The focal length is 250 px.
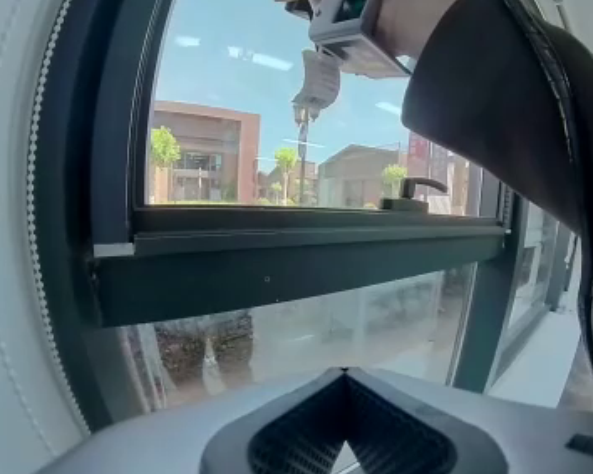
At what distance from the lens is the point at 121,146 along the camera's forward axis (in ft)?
0.61

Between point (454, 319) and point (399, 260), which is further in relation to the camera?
point (454, 319)

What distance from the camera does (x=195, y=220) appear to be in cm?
24.2

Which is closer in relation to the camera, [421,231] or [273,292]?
[273,292]

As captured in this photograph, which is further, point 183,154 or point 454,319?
point 454,319

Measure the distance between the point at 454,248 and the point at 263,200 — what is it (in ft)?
1.23

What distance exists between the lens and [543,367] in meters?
0.92

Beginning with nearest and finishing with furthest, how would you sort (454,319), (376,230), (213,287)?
(213,287) < (376,230) < (454,319)

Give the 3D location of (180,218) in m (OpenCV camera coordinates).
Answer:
(-0.110, -0.018, 0.236)

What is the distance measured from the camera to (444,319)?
636 mm

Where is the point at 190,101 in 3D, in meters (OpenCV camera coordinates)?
(-0.127, -0.156, 0.274)

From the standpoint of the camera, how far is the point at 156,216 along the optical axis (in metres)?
0.23

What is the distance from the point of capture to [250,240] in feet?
0.82

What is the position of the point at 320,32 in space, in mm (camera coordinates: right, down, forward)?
(11, -135, 143)

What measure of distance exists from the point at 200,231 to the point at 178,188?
7.8 centimetres

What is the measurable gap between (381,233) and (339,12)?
0.26 meters

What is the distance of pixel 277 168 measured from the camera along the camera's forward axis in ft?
1.11

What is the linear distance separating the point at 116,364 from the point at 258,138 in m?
0.33

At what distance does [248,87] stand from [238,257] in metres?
0.21

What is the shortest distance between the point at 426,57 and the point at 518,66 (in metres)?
0.05

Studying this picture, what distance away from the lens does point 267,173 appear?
331 mm

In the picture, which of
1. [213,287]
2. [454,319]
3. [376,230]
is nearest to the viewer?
[213,287]

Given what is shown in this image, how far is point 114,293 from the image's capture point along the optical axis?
208mm
